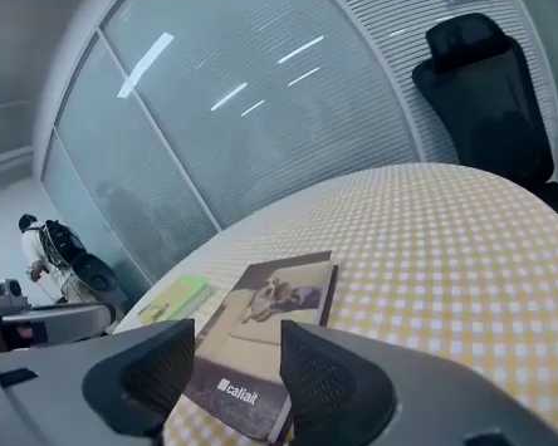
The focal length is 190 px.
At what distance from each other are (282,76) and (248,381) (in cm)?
95.8

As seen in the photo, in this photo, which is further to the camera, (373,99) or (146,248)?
(146,248)

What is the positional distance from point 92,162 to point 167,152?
2.748 ft

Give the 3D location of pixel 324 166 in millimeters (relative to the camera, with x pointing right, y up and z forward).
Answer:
(210, 252, 857)

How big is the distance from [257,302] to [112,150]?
1.451 metres

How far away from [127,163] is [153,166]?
249mm

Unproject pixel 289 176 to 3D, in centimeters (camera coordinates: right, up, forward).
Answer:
(5.4, 21.9, 90.1)

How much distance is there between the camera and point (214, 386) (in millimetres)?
146

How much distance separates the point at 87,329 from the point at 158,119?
1.125m

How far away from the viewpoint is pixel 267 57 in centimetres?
67.9

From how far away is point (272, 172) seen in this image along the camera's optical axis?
906 mm

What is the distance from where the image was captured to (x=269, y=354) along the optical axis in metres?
0.163

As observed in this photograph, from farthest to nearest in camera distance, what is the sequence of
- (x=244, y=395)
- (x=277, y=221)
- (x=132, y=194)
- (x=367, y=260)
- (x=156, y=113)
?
(x=132, y=194) → (x=156, y=113) → (x=277, y=221) → (x=367, y=260) → (x=244, y=395)

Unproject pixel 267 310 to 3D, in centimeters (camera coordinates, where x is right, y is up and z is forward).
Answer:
(-1.2, -10.8, 22.2)

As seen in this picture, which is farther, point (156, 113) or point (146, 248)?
point (146, 248)

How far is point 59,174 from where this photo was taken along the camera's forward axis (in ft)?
3.702

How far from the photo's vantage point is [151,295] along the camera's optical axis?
505 mm

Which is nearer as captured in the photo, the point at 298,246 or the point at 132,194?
the point at 298,246

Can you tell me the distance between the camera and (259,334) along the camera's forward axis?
192mm

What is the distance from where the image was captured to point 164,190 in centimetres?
103.5

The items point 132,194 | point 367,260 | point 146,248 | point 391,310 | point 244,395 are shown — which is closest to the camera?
point 244,395

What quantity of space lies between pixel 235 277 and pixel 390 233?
31.0 centimetres

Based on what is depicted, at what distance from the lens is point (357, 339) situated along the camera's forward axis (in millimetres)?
75
